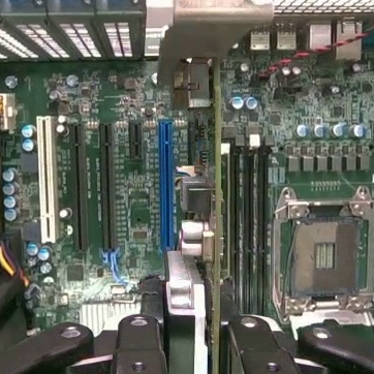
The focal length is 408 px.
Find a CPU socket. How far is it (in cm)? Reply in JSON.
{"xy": [324, 258], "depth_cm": 29.8}
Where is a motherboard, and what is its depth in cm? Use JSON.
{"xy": [131, 215], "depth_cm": 29.0}
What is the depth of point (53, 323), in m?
0.294
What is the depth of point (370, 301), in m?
0.302
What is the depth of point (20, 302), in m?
0.271
